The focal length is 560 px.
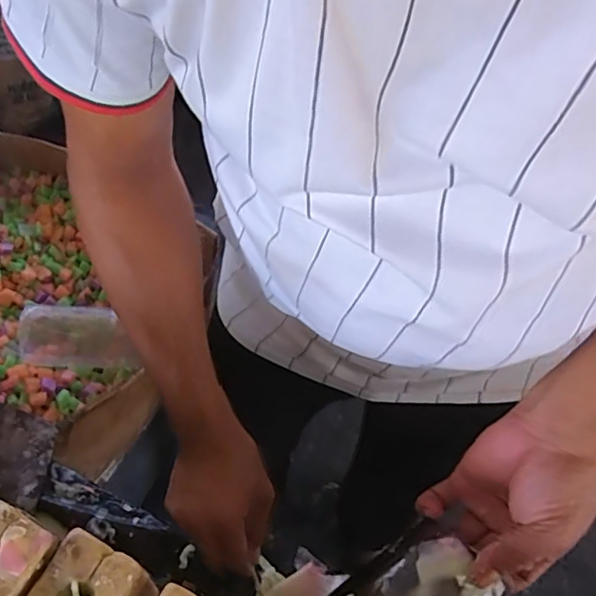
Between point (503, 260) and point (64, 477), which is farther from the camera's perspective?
point (64, 477)

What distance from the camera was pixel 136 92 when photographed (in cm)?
33.6

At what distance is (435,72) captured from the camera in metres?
0.24

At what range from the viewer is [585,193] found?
0.25m

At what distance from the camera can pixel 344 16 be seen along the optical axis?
0.707ft

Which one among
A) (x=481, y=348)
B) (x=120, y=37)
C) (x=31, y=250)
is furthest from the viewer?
(x=31, y=250)

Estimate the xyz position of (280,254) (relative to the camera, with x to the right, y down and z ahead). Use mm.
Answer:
(-14, -26, 361)

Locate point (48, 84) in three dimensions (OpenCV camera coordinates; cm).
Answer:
(-15.4, -12.9, 33.4)

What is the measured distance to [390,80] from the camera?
0.24 meters

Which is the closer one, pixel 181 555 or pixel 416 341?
pixel 416 341

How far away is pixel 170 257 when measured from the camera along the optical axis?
1.407 feet

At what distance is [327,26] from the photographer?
8.44 inches

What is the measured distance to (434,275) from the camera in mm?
302

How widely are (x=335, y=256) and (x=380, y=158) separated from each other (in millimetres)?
72

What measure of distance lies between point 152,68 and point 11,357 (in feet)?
1.43

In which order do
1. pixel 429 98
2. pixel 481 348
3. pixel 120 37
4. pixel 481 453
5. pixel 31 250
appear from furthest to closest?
pixel 31 250 > pixel 481 453 > pixel 481 348 > pixel 120 37 > pixel 429 98

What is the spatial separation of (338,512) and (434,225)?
3.403ft

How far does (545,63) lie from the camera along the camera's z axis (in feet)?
0.72

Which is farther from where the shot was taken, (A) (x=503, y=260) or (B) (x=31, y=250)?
(B) (x=31, y=250)

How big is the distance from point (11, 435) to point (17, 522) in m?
0.25

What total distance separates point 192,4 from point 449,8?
0.319ft

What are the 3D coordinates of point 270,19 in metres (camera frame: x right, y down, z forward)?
(-0.014, -0.105, 0.229)

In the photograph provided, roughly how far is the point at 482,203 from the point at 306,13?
0.418ft
